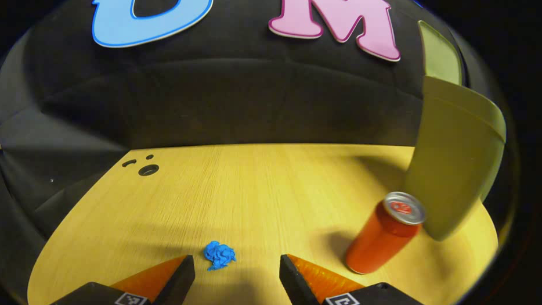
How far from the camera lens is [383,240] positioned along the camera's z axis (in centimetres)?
14.8

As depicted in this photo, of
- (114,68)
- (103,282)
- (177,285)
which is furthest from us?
(114,68)

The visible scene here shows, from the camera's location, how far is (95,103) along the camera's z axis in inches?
11.90

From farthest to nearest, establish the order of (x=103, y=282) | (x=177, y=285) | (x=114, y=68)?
(x=114, y=68)
(x=103, y=282)
(x=177, y=285)

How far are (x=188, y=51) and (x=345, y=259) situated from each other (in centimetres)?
50.0

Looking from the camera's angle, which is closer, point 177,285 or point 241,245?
point 177,285

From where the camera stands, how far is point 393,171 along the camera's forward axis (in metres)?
0.450

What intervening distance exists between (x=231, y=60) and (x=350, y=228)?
420mm

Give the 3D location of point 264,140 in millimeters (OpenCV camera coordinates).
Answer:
(-15, -37, 492)

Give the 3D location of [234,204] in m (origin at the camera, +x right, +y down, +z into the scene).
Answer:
(-0.061, 0.098, 0.296)

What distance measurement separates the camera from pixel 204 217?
10.20 inches

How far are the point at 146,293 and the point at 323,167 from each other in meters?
0.431

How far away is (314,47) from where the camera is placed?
348mm

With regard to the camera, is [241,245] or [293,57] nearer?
[241,245]

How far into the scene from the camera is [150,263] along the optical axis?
0.530 ft

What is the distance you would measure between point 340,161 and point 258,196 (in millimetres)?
263

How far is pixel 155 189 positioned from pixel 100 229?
0.484 feet

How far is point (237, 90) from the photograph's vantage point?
388 mm

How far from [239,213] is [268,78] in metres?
0.317

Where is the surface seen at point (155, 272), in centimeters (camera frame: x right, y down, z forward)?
(-7.7, 9.3, 8.4)

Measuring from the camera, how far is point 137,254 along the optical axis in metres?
0.168

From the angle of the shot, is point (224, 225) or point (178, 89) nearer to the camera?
point (224, 225)

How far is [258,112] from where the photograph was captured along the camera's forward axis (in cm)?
43.4
